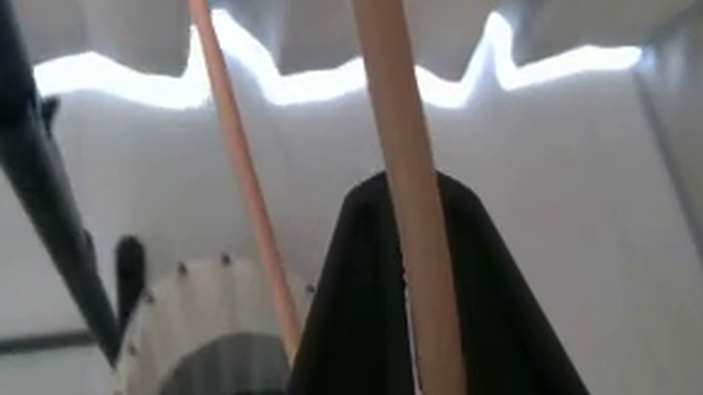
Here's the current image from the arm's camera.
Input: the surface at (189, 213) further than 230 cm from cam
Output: No.
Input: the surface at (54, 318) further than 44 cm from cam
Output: Yes.
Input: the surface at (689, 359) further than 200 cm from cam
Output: No.
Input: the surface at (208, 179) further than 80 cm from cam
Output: Yes.
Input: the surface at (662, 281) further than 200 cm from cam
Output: No.
